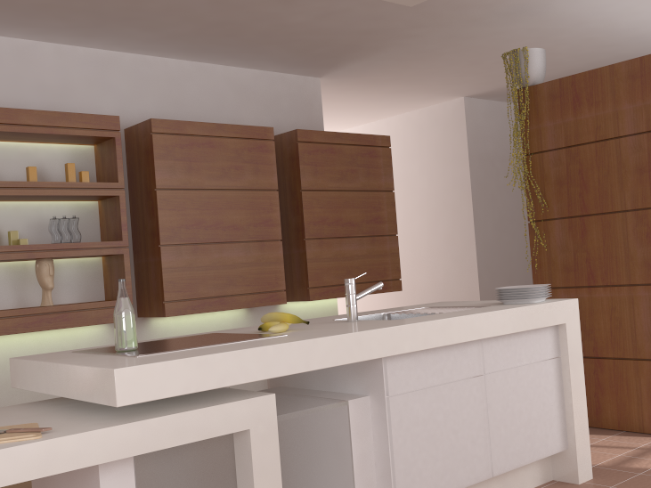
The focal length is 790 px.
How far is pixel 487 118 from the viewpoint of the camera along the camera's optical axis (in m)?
7.44

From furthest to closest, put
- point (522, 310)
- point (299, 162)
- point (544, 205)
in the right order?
point (299, 162)
point (544, 205)
point (522, 310)

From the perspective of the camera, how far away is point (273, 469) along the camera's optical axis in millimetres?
2417

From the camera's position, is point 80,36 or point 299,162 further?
point 299,162

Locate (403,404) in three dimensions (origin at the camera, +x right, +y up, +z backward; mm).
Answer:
(278, -569, -2781)

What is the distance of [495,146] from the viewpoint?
7484mm

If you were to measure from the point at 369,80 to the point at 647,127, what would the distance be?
9.02ft

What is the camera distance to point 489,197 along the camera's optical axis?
737cm

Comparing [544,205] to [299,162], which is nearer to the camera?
[544,205]

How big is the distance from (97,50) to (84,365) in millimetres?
3281

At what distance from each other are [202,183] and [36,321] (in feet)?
4.29

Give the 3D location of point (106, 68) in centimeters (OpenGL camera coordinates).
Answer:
(-138, 111, -506)

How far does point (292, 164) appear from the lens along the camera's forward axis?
5572mm

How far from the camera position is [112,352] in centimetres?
255

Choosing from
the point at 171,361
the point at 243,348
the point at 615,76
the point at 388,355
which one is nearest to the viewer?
the point at 171,361

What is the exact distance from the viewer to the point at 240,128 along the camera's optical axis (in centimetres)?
522

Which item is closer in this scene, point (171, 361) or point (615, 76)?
point (171, 361)

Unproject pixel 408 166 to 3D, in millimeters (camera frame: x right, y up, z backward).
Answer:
(825, 766, -7829)

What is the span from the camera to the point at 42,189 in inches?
173

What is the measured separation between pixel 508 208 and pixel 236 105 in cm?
312

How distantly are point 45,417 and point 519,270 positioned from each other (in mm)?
5888

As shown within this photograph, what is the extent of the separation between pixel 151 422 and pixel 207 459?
286 millimetres

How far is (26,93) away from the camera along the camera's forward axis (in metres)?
4.74
